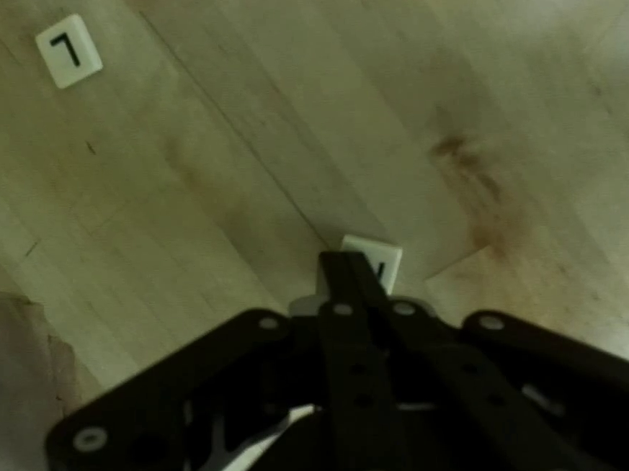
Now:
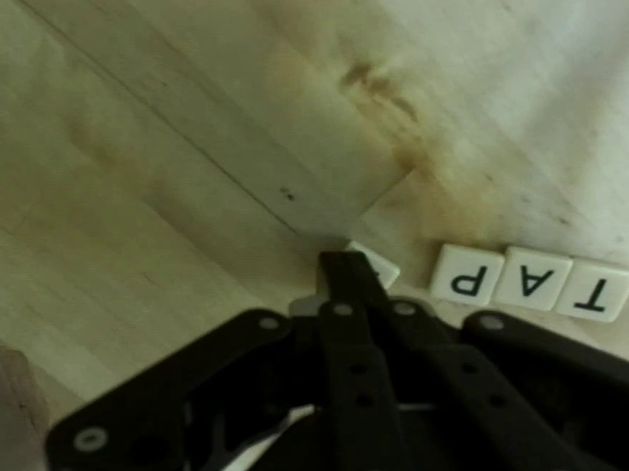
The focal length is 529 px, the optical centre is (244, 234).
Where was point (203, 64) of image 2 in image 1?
[303, 111]
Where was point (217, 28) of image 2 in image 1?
[323, 81]
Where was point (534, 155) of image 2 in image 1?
[613, 256]
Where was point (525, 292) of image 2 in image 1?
hidden
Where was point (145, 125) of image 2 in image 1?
[237, 157]
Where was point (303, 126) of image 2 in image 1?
[386, 185]
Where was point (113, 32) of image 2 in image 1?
[227, 69]
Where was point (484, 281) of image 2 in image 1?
hidden
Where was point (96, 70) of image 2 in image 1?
[204, 100]
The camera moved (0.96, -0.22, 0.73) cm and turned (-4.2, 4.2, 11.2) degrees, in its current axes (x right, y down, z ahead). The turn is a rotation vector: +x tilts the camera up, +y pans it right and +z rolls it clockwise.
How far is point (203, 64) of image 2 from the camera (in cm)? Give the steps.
Same point in image 1: (303, 111)
Lens distortion: small
Without the rotation = (303, 111) rotated by (4.2, -4.2, -11.2) degrees = (236, 65)
Shift in x = 236 - 203 = 33 px
Pixels from centre = 236 - 244 = -8 px
Depth = (focal length * move right - pixels from centre * move ahead) / shift = (529 * 0.96 - (-8) * 0.73) / 33 = (507.84 - (-5.84)) / 33 = 513.68 / 33 = 15.6 cm
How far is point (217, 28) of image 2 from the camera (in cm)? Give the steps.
Same point in image 1: (323, 81)
Lens distortion: small
Without the rotation = (323, 81) rotated by (4.2, -4.2, -11.2) degrees = (250, 30)
Shift in x = 250 - 217 = 33 px
Pixels from centre = 250 - 244 = 6 px
Depth = (focal length * move right - pixels from centre * move ahead) / shift = (529 * 0.96 - 6 * 0.73) / 33 = (507.84 - 4.38) / 33 = 503.46 / 33 = 15.3 cm
